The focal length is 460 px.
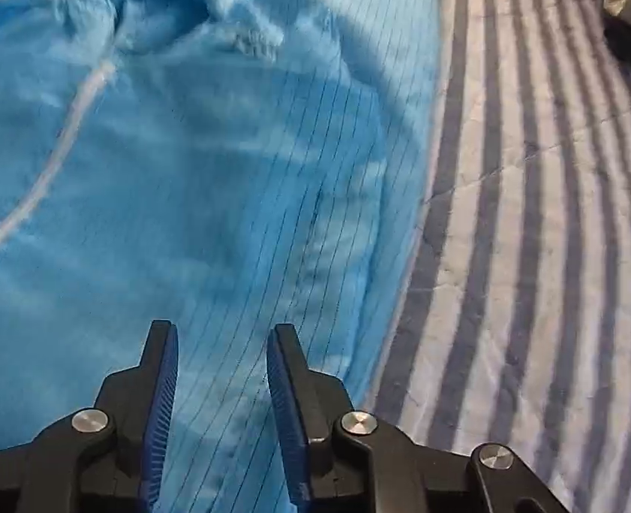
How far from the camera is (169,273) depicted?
16.0 centimetres

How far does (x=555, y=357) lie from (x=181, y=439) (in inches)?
5.45

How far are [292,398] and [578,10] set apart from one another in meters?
0.380

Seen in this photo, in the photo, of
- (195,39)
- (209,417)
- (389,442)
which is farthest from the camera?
(195,39)

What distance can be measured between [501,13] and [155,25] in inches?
9.46

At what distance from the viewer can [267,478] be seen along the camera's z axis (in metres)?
0.122

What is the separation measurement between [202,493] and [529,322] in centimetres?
13.2

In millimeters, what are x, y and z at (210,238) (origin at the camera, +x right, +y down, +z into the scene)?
(-38, -6, 164)

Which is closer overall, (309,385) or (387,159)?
(309,385)

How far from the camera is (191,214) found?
0.553ft

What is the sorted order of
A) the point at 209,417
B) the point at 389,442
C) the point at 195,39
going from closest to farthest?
1. the point at 389,442
2. the point at 209,417
3. the point at 195,39

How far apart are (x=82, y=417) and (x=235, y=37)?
7.20 inches

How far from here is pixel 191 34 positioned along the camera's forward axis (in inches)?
8.41

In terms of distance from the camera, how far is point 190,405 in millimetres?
136

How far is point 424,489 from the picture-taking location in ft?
0.222

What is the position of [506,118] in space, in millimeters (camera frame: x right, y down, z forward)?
(105, -69, 225)

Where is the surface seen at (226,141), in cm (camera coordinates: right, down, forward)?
(-3.4, -4.5, 17.4)

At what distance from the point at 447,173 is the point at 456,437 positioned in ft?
0.377

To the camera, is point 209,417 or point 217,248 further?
point 217,248

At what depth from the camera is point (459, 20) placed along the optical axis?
27.4 cm

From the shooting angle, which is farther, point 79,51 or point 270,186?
point 79,51

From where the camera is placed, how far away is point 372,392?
0.512 feet

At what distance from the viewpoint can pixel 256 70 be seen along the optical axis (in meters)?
0.180
